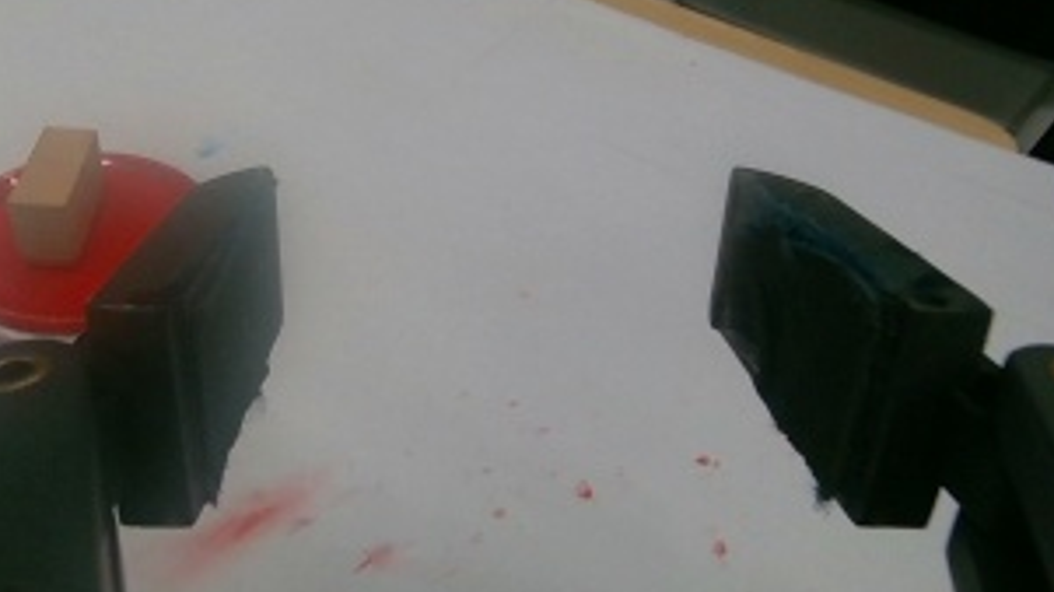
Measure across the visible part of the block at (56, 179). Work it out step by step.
Actual size ≈ 4.0 cm
Edges: (56, 127), (56, 264)
Size in the image = 264 - 127 = 137 px
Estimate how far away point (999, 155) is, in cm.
41.0
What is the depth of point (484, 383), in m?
0.225
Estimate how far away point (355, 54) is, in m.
0.367
